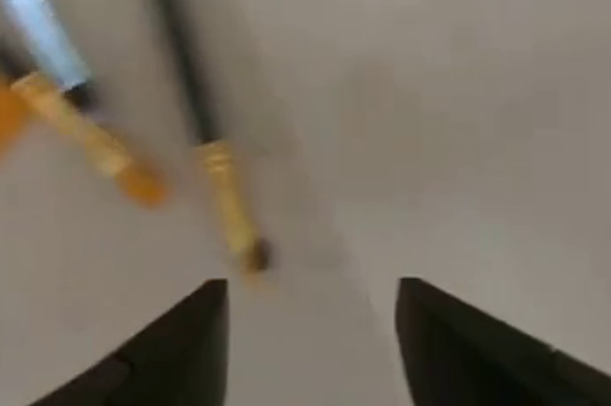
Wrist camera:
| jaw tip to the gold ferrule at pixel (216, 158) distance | 4.7cm |
